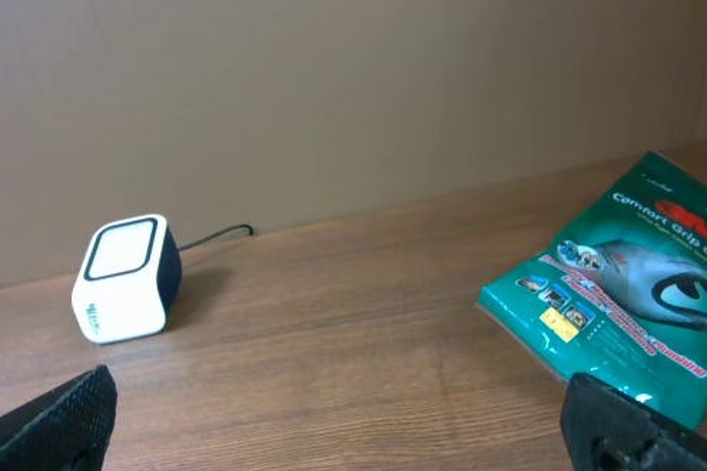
Do we move right or left to line up with the green packet at pixel [627, 302]?
right

How far must the jaws travel forward to reach the level of the green packet at pixel [627, 302]? Answer in cm. Digits only.
19.4

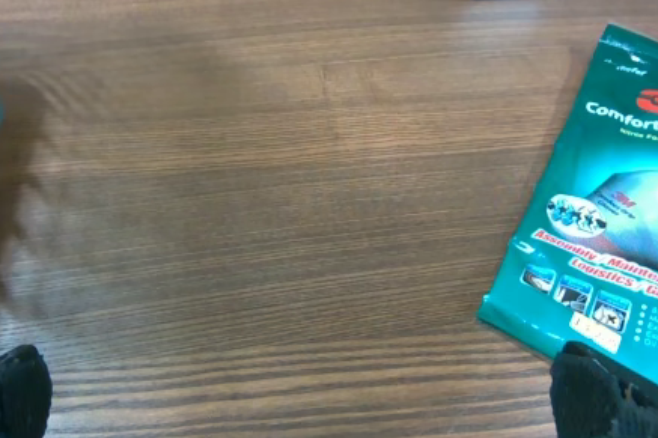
Do we move right or left to line up with the green packet?
right

How far must the jaws travel forward to reach the level of the green packet? Answer in cm. Digits only.
13.6

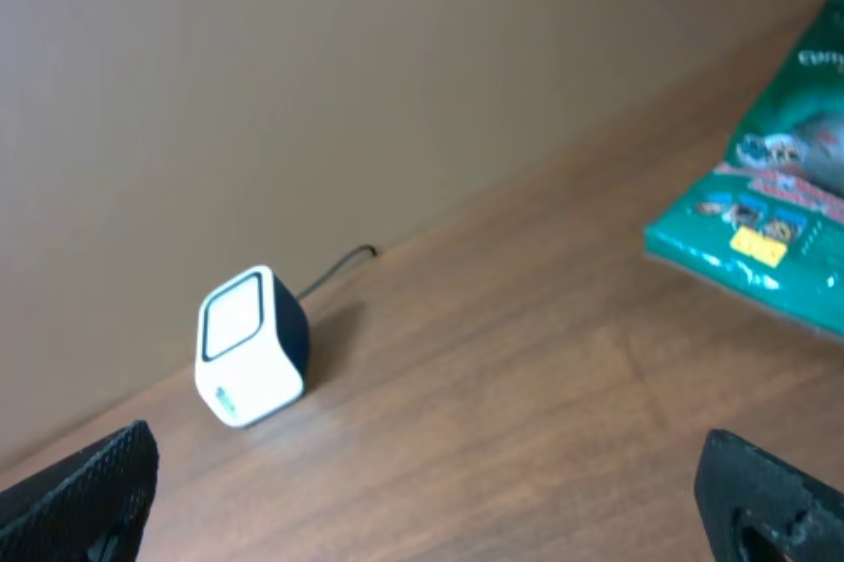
Do we move right or left to line up with the green packet?
right

How far must the jaws travel forward to reach the level of the green packet? Answer in cm. Digits only.
17.7

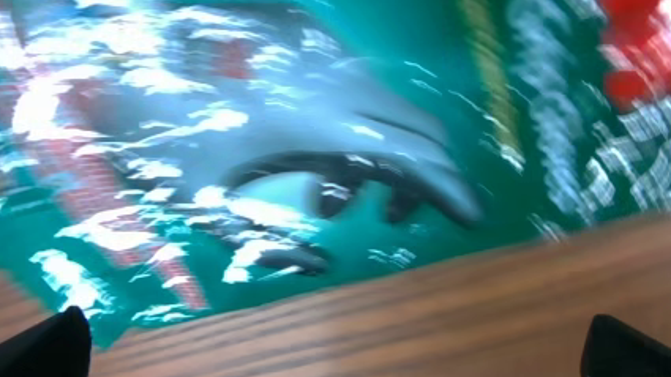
How far must the jaws travel forward to reach the level of the green packet? Answer in cm. Digits only.
6.0

